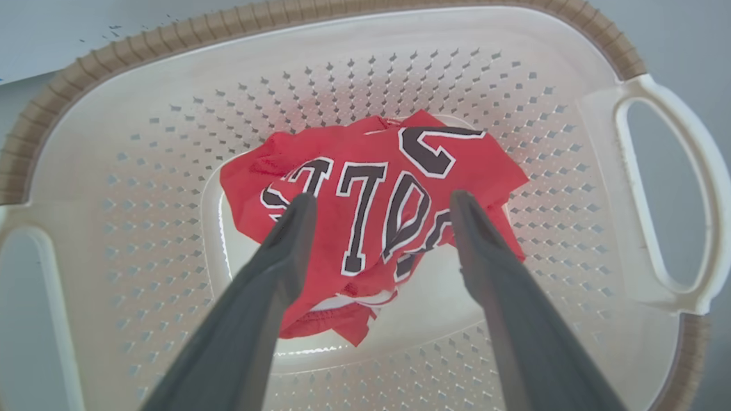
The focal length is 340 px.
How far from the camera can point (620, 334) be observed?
0.610 ft

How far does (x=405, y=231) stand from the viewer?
17.7 centimetres

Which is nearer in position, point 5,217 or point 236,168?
point 5,217

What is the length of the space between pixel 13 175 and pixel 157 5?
0.139 meters

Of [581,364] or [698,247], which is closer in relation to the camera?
[581,364]

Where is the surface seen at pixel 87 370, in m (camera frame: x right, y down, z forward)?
(-0.134, 0.080, 0.176)

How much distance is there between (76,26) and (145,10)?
48 mm

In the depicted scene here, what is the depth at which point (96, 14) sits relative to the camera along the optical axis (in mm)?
220

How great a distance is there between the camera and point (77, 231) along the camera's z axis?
0.182 meters

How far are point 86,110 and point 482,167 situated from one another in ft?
0.708

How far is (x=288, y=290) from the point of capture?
3.58 inches

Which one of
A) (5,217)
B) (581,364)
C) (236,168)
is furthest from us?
(236,168)

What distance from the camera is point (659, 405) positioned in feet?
0.517

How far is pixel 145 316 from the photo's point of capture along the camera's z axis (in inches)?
8.69

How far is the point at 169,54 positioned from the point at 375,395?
0.798 ft

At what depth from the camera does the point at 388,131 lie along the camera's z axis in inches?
8.27

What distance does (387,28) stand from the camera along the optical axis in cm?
16.9

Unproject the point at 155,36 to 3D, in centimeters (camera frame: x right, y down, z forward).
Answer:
(-9.3, -7.5, 15.2)

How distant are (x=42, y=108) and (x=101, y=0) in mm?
103

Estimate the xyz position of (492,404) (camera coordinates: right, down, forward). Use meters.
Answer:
(0.077, 0.121, 0.211)

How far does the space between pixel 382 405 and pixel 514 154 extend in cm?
20.3

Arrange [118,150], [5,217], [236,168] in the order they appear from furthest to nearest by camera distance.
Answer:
1. [236,168]
2. [118,150]
3. [5,217]

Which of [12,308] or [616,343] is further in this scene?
[12,308]
